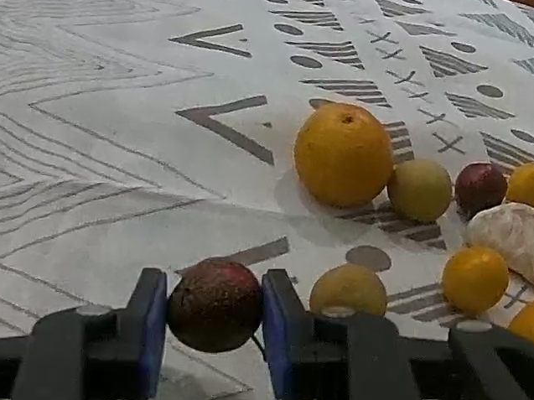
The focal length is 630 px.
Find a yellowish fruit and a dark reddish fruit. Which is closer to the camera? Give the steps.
Yellowish fruit: pixel (420, 189), depth ≈ 24.7 cm
Dark reddish fruit: pixel (215, 304), depth ≈ 13.3 cm
Comparison: 13.3 < 24.7
Answer: dark reddish fruit
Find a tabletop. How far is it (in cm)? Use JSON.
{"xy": [24, 114], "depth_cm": 25.6}
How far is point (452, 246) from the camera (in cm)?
24.7
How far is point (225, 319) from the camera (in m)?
0.133
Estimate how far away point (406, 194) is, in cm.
24.9
